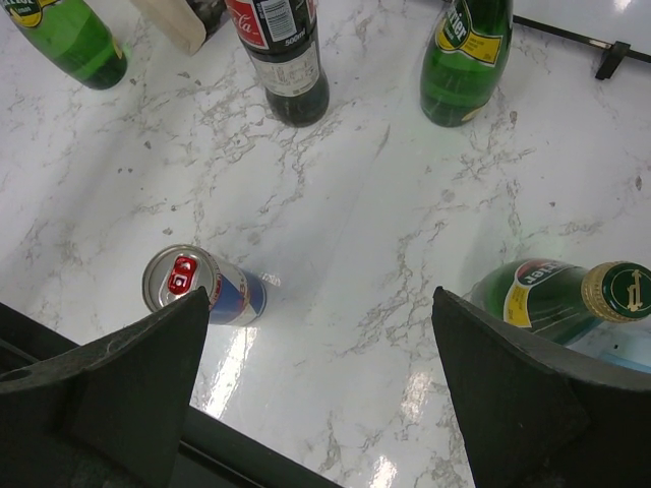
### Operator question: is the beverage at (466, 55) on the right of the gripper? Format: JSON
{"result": true}

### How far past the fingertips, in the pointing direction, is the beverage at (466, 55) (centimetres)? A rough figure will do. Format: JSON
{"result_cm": 22}

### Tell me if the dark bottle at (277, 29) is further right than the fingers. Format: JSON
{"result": false}

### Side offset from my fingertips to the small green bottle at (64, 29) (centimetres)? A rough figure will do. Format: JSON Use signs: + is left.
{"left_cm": 24}

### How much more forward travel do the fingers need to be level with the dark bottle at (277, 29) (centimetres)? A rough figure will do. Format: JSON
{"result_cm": 22}

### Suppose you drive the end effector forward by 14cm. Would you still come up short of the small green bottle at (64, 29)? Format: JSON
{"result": true}

